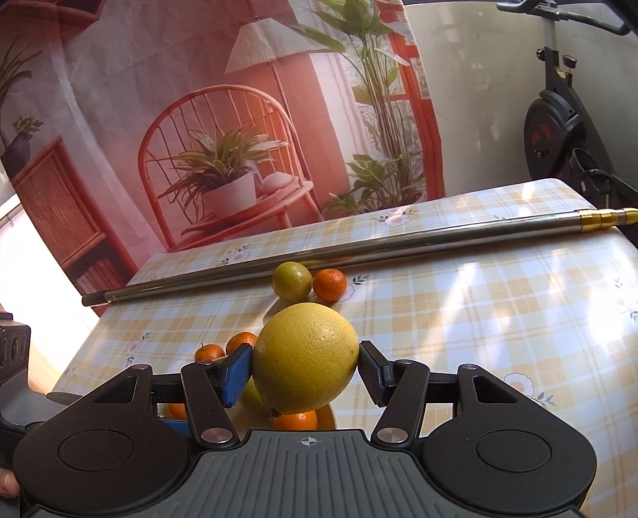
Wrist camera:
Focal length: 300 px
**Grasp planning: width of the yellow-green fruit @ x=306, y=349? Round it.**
About 2in

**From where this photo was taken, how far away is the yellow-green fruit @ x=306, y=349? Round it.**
About 5in

